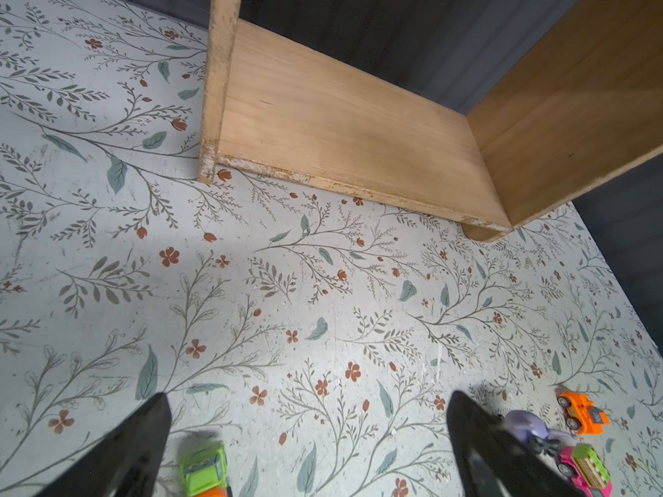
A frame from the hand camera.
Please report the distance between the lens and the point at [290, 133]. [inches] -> About 10.8 inches.
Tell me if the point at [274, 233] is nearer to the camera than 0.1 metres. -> No.
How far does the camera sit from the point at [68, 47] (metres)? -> About 0.273 metres.
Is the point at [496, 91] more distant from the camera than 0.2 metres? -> Yes.
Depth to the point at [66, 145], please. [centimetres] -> About 23.3 centimetres.
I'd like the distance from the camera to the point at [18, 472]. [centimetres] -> About 14.9 centimetres.
